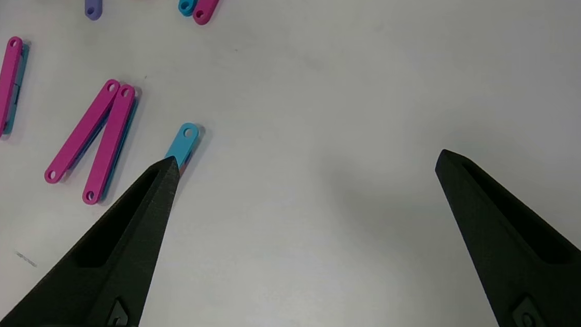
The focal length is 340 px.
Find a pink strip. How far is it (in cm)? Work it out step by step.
Pixel: (96, 112)
Opposite edges: (49, 182), (117, 81)
Span in pixels = sqrt((117 - 49)**2 + (182 - 81)**2) = 122 px
Real span ~ 13.0 cm
Distance from the camera = focal length * real span / span in pixels = 340 * 13.0 / 122 = 36.2 cm
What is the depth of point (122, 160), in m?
0.351
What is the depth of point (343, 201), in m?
0.291
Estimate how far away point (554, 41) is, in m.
0.277
